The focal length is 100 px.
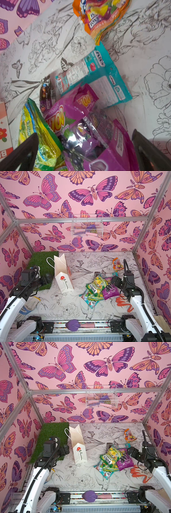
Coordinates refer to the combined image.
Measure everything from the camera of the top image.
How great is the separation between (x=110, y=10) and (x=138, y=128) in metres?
0.24

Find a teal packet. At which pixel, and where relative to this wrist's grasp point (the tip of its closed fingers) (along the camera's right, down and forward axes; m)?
[98,76], offset (0.028, -0.066, 0.109)

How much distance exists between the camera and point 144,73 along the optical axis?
199mm

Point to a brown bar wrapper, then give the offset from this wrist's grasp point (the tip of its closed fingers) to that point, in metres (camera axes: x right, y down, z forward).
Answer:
(45, 95), offset (-0.116, -0.024, 0.181)

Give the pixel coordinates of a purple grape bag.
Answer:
(91,133)

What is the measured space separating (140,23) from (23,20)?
49.4cm

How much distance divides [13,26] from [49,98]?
415 mm

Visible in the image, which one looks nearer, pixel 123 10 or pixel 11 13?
pixel 123 10

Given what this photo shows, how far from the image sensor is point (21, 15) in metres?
0.42

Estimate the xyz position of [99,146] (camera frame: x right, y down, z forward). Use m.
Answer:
(0.020, 0.080, 0.138)

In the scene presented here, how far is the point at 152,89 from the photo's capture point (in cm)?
18.8

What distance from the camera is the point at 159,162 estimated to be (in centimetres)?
6.4

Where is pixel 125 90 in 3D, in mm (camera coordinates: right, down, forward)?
(83, 9, 202)

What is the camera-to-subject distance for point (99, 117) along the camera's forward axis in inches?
6.27

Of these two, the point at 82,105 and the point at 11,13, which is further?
the point at 11,13

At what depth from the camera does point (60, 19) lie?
343 millimetres

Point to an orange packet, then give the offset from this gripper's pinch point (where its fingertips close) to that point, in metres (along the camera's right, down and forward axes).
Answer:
(100,17), offset (0.032, -0.188, 0.113)

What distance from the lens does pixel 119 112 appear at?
0.21 m

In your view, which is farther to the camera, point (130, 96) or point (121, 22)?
point (121, 22)

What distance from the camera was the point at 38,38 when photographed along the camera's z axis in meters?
0.38

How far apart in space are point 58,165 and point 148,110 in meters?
0.21
